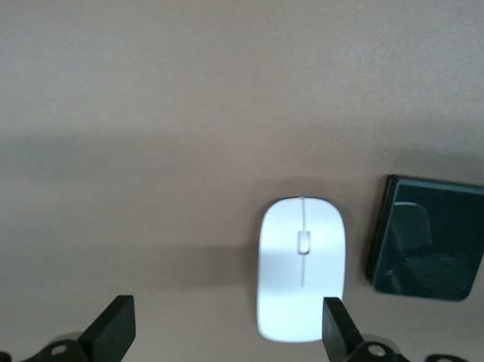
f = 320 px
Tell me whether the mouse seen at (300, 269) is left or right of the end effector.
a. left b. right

b

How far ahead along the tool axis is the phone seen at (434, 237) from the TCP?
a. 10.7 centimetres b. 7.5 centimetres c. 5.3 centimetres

c

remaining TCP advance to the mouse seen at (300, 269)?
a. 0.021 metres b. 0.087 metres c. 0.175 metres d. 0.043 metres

d

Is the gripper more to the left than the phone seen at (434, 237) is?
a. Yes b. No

a

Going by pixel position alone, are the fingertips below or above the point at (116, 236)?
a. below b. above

a

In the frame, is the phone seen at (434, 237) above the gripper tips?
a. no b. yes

b

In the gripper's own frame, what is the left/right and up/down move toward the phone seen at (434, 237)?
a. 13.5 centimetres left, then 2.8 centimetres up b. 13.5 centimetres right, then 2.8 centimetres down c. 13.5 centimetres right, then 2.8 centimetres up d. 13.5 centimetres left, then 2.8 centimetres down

c

